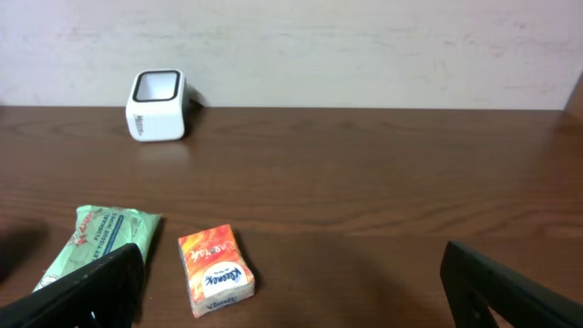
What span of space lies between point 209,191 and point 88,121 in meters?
0.350

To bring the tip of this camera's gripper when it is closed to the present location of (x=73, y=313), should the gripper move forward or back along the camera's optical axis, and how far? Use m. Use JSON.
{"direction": "back", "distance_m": 0.027}

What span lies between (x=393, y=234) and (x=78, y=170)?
0.434 m

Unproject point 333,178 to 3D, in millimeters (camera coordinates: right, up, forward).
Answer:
(61, -21, 401)

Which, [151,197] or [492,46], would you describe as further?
[492,46]

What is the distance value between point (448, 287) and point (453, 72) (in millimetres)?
568

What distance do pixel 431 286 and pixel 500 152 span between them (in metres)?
0.297

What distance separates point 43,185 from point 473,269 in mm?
497

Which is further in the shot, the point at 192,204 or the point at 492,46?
the point at 492,46

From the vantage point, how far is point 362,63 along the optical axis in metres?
0.546

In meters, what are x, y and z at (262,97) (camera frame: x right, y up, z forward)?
(-0.052, 0.131, 0.588)

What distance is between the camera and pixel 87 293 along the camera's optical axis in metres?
0.073

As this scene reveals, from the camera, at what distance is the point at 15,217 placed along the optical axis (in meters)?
0.345

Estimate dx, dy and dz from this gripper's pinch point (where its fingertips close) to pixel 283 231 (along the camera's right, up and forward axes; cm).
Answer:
(-0.5, -4.0, 22.7)

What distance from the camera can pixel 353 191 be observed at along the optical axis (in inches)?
14.82

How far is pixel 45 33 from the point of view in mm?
540

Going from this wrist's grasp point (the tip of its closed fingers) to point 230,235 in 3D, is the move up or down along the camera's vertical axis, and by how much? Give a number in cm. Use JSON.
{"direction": "down", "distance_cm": 3.3}

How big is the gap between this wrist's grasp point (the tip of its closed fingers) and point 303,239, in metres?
0.223

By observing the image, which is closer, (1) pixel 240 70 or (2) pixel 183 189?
(2) pixel 183 189

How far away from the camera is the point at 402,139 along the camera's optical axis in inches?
19.06

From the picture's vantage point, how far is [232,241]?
0.268 metres

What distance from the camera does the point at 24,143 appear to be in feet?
1.611

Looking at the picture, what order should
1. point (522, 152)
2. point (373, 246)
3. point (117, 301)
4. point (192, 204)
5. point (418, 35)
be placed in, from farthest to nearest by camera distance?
point (418, 35)
point (522, 152)
point (192, 204)
point (373, 246)
point (117, 301)

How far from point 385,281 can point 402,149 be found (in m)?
0.245

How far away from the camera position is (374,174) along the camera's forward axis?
0.406m

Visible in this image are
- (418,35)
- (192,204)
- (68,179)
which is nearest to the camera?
(192,204)

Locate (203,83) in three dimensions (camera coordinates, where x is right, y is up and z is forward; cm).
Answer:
(-16.7, 15.5, 57.7)
